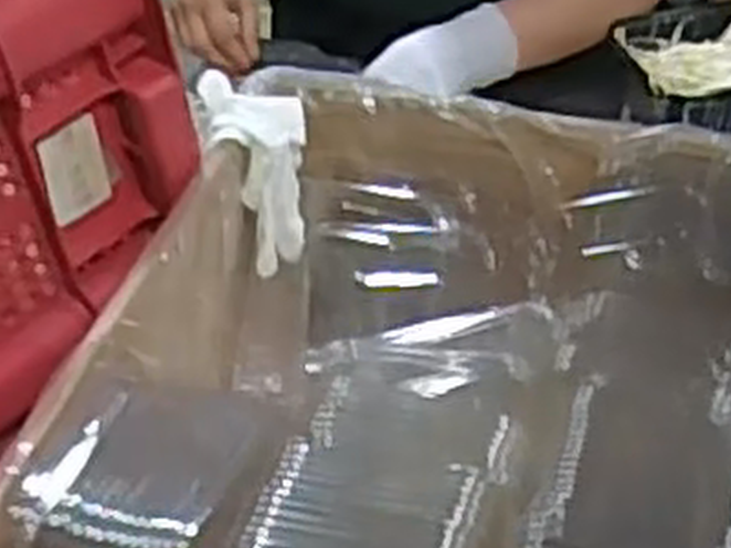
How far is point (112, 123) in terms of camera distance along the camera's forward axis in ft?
2.75

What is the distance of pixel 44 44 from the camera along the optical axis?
2.497ft

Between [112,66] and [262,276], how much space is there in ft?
0.54

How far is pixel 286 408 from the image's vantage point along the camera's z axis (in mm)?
674

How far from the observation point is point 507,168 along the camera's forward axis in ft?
2.90

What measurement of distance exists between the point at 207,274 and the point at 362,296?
0.358ft

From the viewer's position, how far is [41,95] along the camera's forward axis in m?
0.79

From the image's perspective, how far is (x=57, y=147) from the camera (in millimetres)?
818

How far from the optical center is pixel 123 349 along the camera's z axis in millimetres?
737

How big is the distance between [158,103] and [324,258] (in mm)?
150

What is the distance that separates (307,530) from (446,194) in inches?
13.37

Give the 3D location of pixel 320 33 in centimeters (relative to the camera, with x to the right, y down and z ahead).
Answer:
(-3.9, -23.5, 137.1)

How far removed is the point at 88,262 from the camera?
33.76 inches

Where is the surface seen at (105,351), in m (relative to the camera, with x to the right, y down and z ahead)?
(-0.131, 0.041, 0.728)

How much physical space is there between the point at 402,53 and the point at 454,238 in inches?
12.02

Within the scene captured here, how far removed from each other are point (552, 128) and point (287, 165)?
6.62 inches

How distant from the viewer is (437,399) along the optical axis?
2.209 ft

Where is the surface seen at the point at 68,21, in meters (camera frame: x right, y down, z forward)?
(-0.153, -0.133, 0.767)
